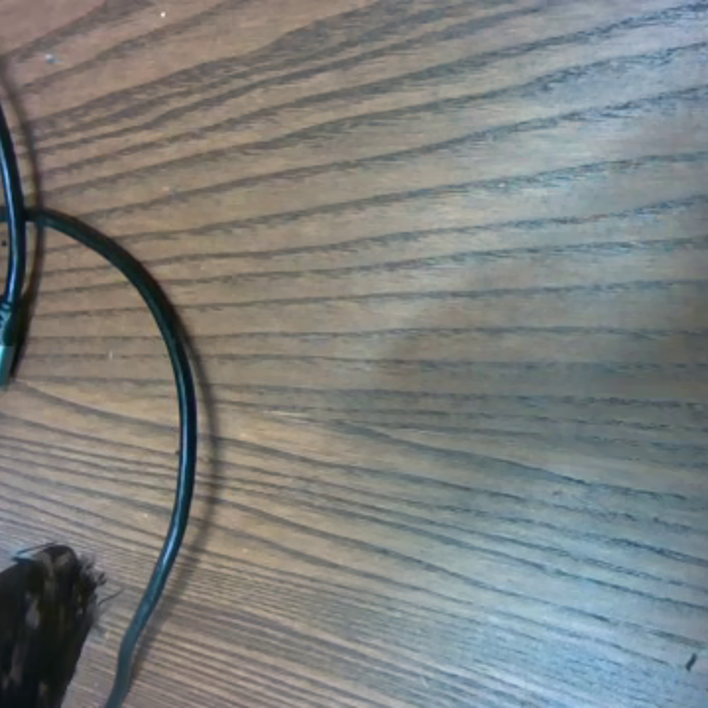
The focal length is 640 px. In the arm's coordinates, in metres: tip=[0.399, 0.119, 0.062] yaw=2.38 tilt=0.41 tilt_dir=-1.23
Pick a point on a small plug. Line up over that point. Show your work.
Small plug: pixel (2, 333)
Where the gripper would land: (519, 427)
Error right in the image ≈ -0.180 m
Error up in the image ≈ 0.009 m
Image right, in the arm's axes = (cos(yaw), sin(yaw)) = (cos(2.38), sin(2.38)) = (-0.724, 0.690)
Image up, in the arm's axes = (-sin(yaw), cos(yaw)) = (-0.690, -0.724)
Move = error right × image right + error up × image up = -0.180 × (-0.724, 0.690) + 0.009 × (-0.690, -0.724) = (0.124, -0.131) m
Goal = tip + move = (0.399, 0.119) + (0.124, -0.131) = (0.523, -0.012) m
Length of the move = √(0.124² + (-0.131)²) = 0.180 m
Lined up before the move (within 0.02 m)? 0.180 ≥ 0.02, so no
